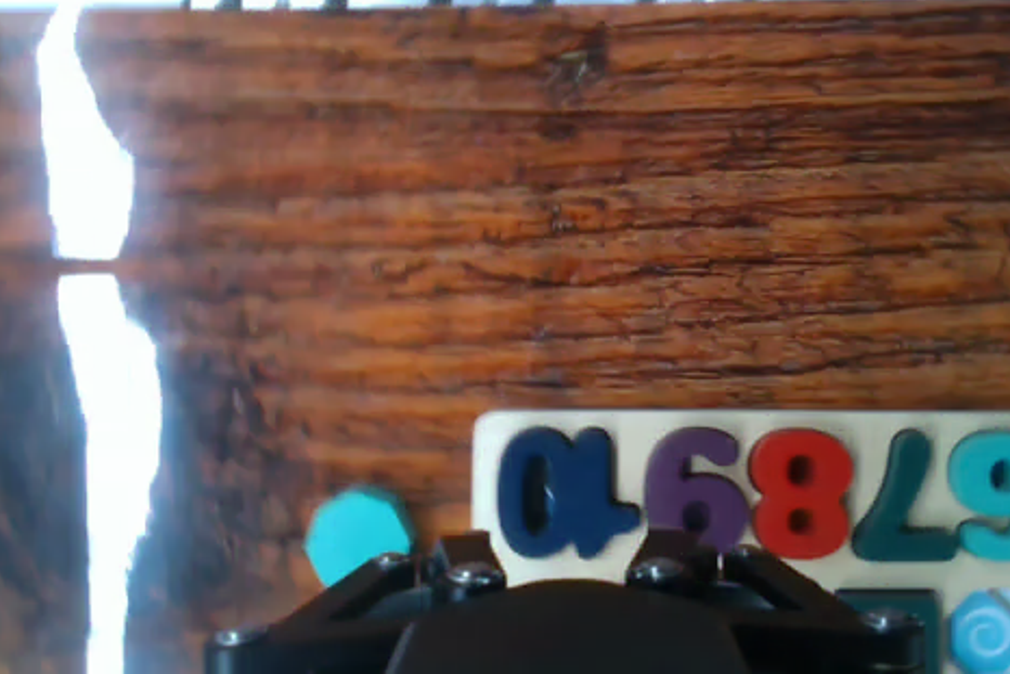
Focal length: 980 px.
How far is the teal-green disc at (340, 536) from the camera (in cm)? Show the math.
Real size ≈ 4.0 cm
Edges: (305, 551), (405, 510)
Apparent size = √((405 − 305)² + (551 − 510)²) = 108 px
Depth = focal length × real size ÷ apparent size = 980 × 4.0 ÷ 108 = 36.3 cm
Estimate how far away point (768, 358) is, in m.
0.371
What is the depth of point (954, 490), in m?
0.357
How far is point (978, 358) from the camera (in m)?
0.370
